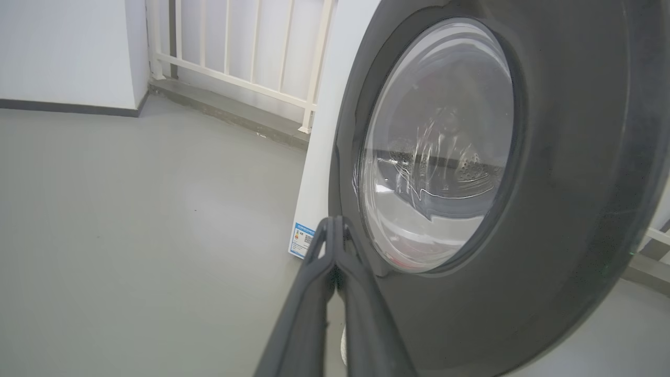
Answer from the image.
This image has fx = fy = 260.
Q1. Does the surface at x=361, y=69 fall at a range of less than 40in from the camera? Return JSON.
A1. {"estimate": true}

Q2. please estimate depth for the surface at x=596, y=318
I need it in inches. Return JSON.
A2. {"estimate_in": 36.3}

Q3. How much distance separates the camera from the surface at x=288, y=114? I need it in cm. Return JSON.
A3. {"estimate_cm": 168.4}

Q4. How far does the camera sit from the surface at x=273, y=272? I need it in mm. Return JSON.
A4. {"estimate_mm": 745}

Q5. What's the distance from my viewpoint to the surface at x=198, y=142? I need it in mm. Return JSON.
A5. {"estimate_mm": 1341}

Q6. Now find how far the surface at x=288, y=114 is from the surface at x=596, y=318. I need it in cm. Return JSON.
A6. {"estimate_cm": 182.9}

